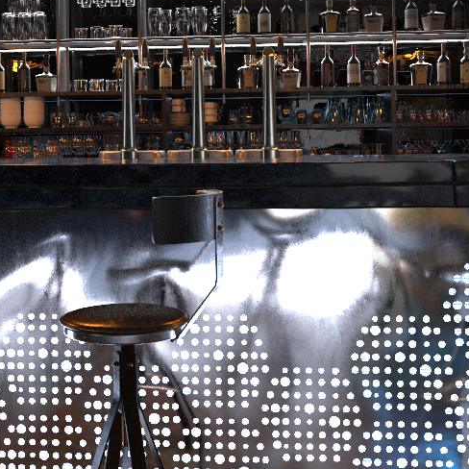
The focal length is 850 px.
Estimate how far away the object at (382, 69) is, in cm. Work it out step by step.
Opposite edges: (381, 47), (380, 85)
Real size: about 26.0 cm
Size in the image = sqrt((381 - 380)^2 + (85 - 47)^2) = 38 px
Depth = focal length * real size / size in the image = 850 * 26.0 / 38 = 581.6 cm
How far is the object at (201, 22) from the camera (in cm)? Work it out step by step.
Opposite edges: (201, 6), (200, 36)
Real size: about 21.0 cm
Size in the image = sqrt((201 - 200)^2 + (36 - 6)^2) = 30 px
Depth = focal length * real size / size in the image = 850 * 21.0 / 30 = 595.0 cm
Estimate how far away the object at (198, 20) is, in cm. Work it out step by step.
Opposite edges: (199, 5), (199, 35)
Real size: about 20.4 cm
Size in the image = 35 - 5 = 30 px
Depth = focal length * real size / size in the image = 850 * 20.4 / 30 = 578.0 cm
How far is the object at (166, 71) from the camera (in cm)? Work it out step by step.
Opposite edges: (166, 48), (166, 89)
Real size: about 28.2 cm
Size in the image = 89 - 48 = 41 px
Depth = focal length * real size / size in the image = 850 * 28.2 / 41 = 584.6 cm
